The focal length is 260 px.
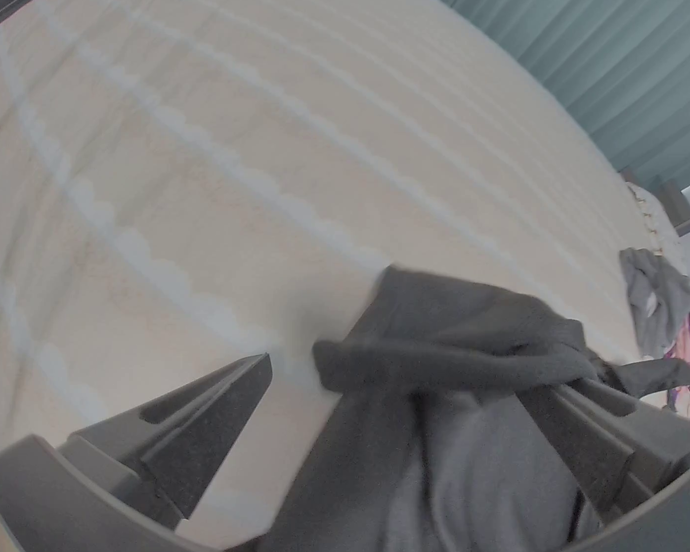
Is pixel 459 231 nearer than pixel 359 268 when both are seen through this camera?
No

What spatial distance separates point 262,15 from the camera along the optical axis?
20.3 centimetres

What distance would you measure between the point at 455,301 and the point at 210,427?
0.472 ft

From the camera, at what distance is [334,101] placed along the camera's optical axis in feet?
0.626

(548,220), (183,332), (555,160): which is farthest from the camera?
(555,160)

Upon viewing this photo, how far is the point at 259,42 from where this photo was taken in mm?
185

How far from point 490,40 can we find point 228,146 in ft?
3.486

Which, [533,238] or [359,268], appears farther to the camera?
[533,238]

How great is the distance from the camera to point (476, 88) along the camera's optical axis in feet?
1.037

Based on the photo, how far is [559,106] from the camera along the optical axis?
620 millimetres

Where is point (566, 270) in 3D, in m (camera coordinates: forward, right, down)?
(0.235, 0.259, 0.002)

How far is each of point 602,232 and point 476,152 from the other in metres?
0.354

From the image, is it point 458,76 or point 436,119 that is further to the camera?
point 458,76

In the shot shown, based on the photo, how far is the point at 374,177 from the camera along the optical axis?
0.588ft

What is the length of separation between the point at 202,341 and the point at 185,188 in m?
0.085

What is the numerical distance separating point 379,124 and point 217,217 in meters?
0.157

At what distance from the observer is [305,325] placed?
13.5 cm

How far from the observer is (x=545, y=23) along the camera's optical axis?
1.836ft

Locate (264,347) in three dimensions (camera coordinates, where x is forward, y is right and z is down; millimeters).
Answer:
(126, -40, 35)

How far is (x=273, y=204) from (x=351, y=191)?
54 millimetres

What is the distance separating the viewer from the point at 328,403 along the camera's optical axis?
0.414 feet

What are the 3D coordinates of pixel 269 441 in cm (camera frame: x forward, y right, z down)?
(11.3, -3.8, 7.9)

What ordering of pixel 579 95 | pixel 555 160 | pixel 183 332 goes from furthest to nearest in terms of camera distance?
pixel 579 95 → pixel 555 160 → pixel 183 332
